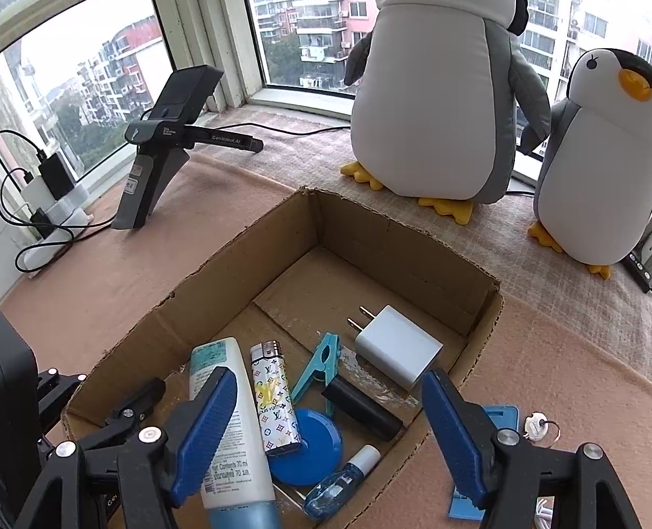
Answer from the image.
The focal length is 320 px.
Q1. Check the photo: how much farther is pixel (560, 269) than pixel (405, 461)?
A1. 12.8 cm more distance.

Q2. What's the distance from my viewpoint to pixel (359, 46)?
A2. Close to 27.8 cm.

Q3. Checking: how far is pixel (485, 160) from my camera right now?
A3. Somewhere near 24.8 cm.

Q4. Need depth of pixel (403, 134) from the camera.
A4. 26.6 cm.

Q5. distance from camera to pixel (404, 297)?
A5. 23.7 cm or so.

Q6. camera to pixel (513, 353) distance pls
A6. The camera is 20.0 cm from pixel (513, 353).

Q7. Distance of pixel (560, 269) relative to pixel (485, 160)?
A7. 12.6 cm or so.

